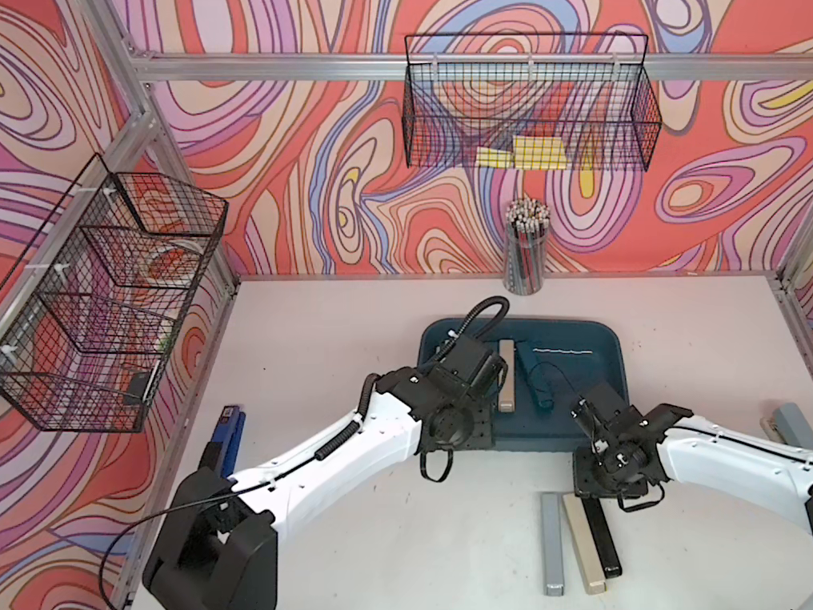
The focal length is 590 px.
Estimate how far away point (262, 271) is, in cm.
125.1
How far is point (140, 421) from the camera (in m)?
0.709
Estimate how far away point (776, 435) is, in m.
0.975
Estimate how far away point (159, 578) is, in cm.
46.0
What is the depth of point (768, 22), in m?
0.897
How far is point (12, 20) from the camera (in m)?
0.700
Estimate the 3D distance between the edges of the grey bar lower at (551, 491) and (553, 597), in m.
0.147
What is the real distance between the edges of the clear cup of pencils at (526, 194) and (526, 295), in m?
0.206
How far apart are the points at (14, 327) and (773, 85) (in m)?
1.117
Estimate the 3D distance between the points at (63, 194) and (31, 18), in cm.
21.9
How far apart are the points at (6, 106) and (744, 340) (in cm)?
118.2
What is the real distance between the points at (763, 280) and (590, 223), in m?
0.391
